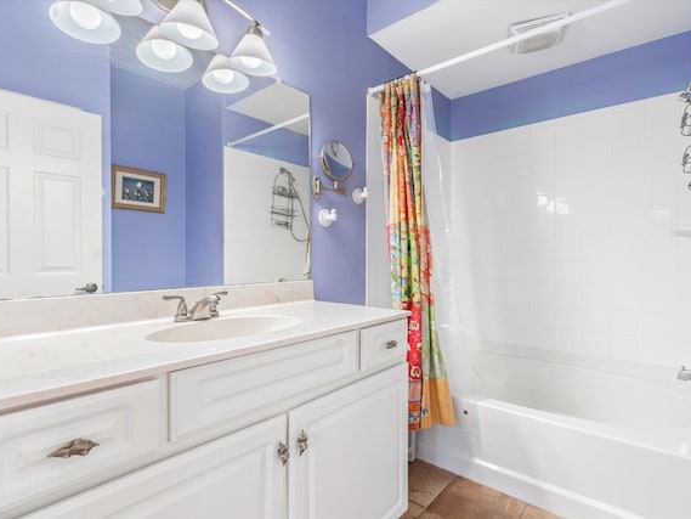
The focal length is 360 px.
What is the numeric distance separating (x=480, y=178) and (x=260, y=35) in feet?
6.12

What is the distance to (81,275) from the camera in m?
1.06

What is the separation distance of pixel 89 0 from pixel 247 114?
0.58 meters

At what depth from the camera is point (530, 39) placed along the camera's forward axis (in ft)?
6.52

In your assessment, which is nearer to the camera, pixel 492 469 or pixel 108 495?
pixel 108 495

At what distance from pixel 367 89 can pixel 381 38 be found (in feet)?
1.12

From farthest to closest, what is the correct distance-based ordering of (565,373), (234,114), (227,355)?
(565,373) → (234,114) → (227,355)

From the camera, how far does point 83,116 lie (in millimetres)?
1068

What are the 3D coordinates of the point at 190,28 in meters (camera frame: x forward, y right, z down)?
(1.26, -0.54, -0.81)

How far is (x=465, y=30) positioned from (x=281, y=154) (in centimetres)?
132

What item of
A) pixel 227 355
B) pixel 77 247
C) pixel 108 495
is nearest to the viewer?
pixel 108 495

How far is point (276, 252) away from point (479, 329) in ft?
5.85

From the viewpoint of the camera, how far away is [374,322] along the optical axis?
123cm

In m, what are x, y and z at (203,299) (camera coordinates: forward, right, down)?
(1.21, -0.48, 0.13)

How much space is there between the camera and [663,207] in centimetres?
198

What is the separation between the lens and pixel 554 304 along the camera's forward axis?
7.68ft

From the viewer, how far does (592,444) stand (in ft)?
4.65

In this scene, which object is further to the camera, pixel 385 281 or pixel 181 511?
pixel 385 281

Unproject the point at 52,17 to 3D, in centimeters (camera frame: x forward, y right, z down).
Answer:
(102, -82, -68)

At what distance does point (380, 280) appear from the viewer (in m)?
2.08

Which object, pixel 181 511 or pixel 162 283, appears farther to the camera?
pixel 162 283

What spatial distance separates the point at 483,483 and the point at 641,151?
80.2 inches

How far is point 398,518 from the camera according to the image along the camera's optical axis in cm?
139
